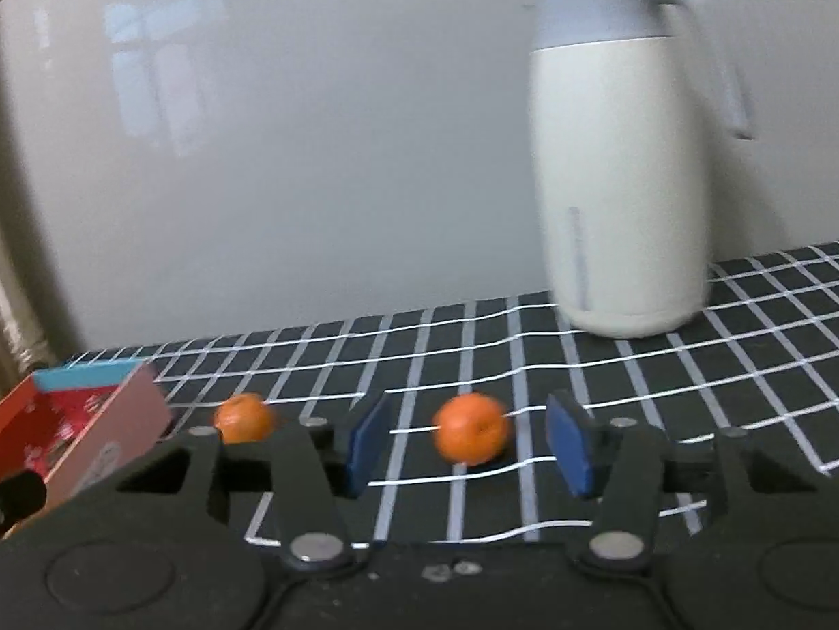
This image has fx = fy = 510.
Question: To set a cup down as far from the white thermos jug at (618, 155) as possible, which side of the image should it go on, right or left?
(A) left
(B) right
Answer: A

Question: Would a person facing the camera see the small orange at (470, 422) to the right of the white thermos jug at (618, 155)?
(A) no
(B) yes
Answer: B

